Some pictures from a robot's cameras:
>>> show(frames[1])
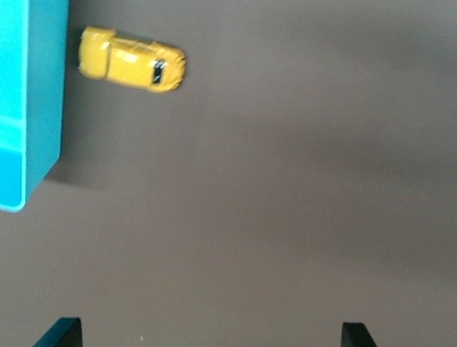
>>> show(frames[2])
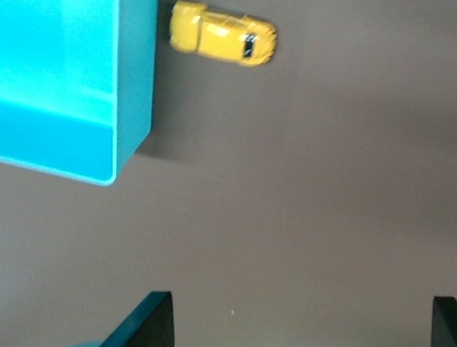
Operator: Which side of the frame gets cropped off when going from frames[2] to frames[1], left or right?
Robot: left
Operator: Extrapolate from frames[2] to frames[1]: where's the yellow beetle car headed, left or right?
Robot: left
